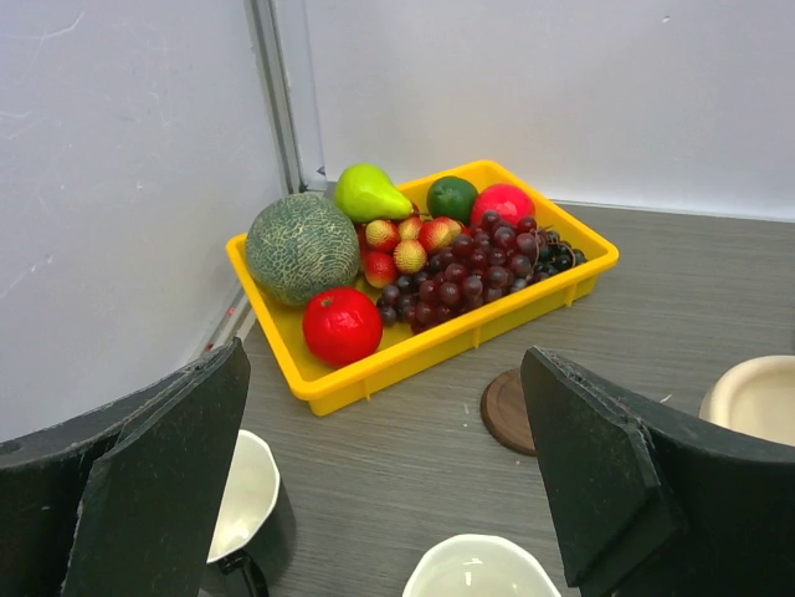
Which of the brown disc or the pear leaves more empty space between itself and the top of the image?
the brown disc
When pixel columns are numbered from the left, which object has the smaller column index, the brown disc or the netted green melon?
the netted green melon
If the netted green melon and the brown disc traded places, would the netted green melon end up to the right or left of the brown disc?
right
